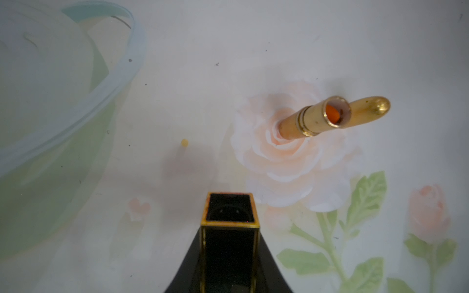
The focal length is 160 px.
Tell which is farther away: the black square cap or the round gold tube.

the round gold tube

